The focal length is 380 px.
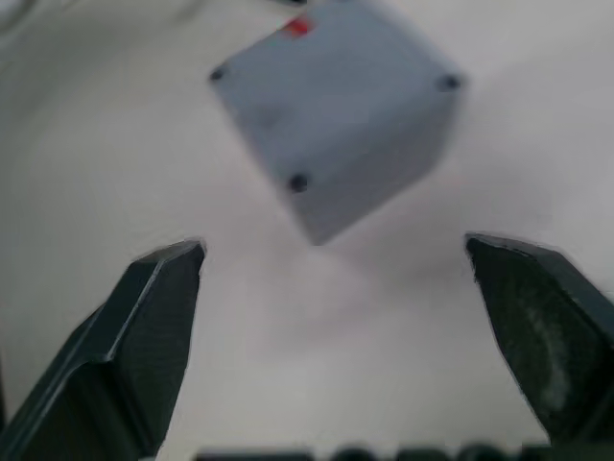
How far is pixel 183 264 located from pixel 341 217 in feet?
0.26

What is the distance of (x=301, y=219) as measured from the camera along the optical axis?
14.0 centimetres

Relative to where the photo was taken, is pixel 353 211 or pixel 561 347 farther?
pixel 353 211

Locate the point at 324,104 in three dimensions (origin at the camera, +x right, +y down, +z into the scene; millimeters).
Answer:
(5, -42, 130)

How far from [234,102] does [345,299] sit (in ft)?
0.29

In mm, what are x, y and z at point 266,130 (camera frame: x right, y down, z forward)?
(-15, -33, 130)

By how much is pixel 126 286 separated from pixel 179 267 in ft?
0.05

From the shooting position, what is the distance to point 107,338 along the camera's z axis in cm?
6.0

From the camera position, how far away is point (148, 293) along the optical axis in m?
0.07

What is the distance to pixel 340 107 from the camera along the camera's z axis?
0.13 metres

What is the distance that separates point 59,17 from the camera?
25.8 cm

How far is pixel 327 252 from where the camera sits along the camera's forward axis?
0.551 ft

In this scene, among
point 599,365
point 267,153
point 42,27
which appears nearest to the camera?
point 599,365

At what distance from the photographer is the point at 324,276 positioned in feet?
0.54

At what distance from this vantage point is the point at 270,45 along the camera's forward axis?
0.473 feet

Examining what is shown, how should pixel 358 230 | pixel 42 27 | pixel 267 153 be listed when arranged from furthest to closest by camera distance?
pixel 42 27
pixel 358 230
pixel 267 153

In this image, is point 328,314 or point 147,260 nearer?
point 147,260

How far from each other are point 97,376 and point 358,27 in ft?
0.45

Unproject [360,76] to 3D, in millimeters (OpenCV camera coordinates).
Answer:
(18, -52, 132)

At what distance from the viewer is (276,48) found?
143 mm

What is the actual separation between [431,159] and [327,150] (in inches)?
2.24

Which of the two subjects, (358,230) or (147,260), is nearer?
(147,260)

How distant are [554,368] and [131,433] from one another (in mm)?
76
